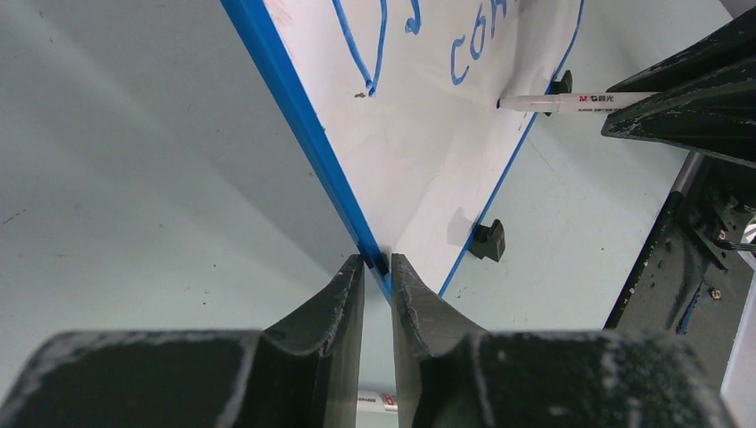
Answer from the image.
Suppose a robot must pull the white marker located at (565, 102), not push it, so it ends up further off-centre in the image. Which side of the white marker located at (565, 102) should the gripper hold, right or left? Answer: right
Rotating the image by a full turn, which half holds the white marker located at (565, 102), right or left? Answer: right
